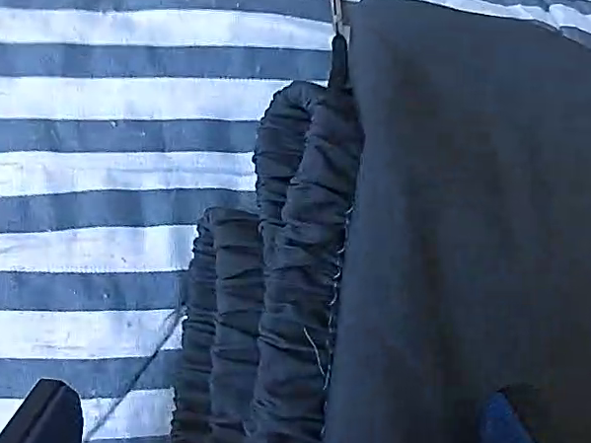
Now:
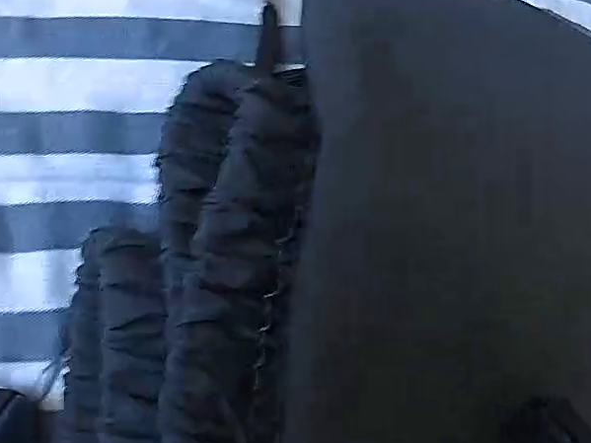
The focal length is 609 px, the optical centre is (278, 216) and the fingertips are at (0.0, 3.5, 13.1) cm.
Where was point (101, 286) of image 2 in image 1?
[214, 249]
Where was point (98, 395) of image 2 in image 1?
[211, 332]
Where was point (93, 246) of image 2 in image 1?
[207, 221]
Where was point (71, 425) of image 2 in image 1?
[188, 359]
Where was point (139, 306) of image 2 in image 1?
[245, 262]
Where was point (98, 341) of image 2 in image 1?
[212, 290]
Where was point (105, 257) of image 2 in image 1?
[216, 227]
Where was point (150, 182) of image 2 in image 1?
[249, 173]
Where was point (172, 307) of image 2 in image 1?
[268, 261]
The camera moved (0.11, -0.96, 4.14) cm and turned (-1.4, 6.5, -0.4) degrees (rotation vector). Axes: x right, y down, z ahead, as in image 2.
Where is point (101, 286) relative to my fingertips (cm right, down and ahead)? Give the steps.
Match in image 1: (214, 249)
Lens distortion: small
Corrected for the turn = (214, 249) rotated by (1.4, -6.5, 0.4) degrees = (143, 234)
Parallax in y = 234 − 286 = -52 px
Pixels from centre = 234 − 216 = 18 px
Depth = (focal length × move down − pixels from centre × move ahead) ÷ parallax = (609 × (-0.96) − 18 × 4.14) ÷ (-52) = (-584.64 − 74.52) ÷ (-52) = -659.16 ÷ (-52) = 12.7 cm
Right of the camera = (x − centre x) × depth ÷ focal length = (101 − 278) × 12.7 ÷ 609 = -3.7 cm
Down from the camera = (y − centre y) × depth ÷ focal length = (286 − 216) × 12.7 ÷ 609 = 1.5 cm
From the fingertips = (right, down, depth) − fingertips = (-3.7, 1.5, 12.7) − (0.0, 3.5, 13.1) = (-3.7, -2.0, -0.4) cm
Would closing now pinch that exact spot? no
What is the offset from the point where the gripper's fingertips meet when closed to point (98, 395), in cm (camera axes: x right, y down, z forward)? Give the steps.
Match in image 1: (211, 332)
Lens distortion: too large to triangulate
Depth by eye ≈ 11.4 cm
Right of the camera ≈ -3.6 cm
Down from the camera ≈ 3.6 cm
From the fingertips = (right, down, depth) − fingertips = (-3.6, 3.6, 11.4) − (0.0, 3.5, 13.1) = (-3.6, 0.1, -1.7) cm
Would closing now pinch that exact spot? maybe
